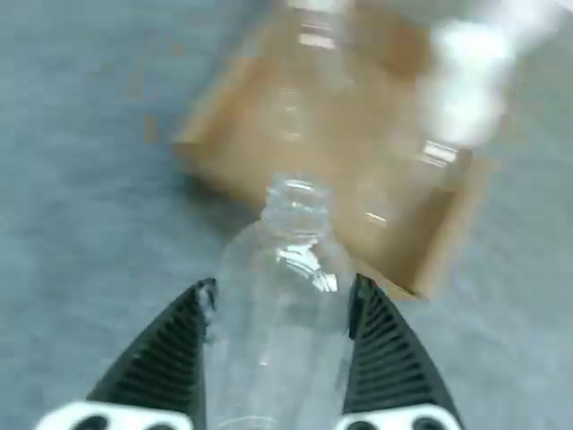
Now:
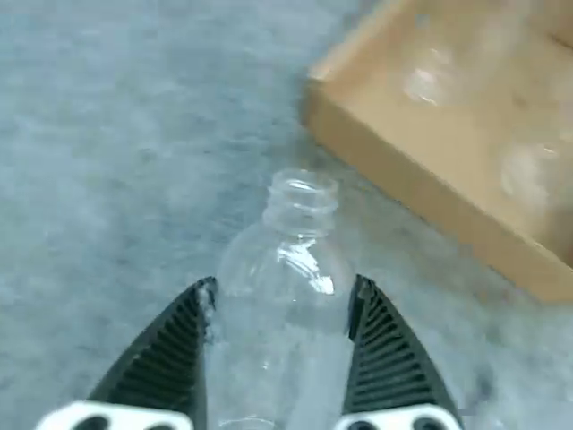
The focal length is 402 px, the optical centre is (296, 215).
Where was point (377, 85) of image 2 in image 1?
[247, 126]
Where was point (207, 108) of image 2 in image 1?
[102, 159]
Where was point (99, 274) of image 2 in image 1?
[25, 313]
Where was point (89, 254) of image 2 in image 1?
[15, 297]
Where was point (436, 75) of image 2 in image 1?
[296, 113]
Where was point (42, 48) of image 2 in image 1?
out of view
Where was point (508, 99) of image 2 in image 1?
[354, 129]
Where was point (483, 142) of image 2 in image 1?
[334, 168]
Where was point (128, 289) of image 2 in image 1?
[50, 322]
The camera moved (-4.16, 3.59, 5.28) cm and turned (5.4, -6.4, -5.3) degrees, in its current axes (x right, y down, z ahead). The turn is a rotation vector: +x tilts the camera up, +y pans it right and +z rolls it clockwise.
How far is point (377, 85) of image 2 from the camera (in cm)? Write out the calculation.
In image 1: (247, 126)
Lens distortion: small
With the camera's turn undone = (247, 126) rotated by (-5.4, 6.4, 5.3) degrees = (299, 163)
Parallax in x = 299 - 377 = -78 px
Pixels from centre = 299 - 296 = 3 px
Depth = (focal length * move right - pixels from centre * move ahead) / parallax = (402 * (-4.16) - 3 * 5.28) / (-78) = (-1672.32 - 15.84) / (-78) = -1688.16 / (-78) = 21.6 cm
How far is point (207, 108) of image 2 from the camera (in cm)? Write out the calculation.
In image 1: (102, 159)
Lens distortion: small
With the camera's turn undone = (102, 159) rotated by (-5.4, 6.4, 5.3) degrees = (160, 184)
Parallax in y = 184 - 108 = 76 px
Pixels from centre = 184 - 215 = -31 px
Depth = (focal length * move down - pixels from centre * move ahead) / parallax = (402 * 3.59 - (-31) * 5.28) / 76 = (1443.18 - (-163.68)) / 76 = 1606.86 / 76 = 21.1 cm
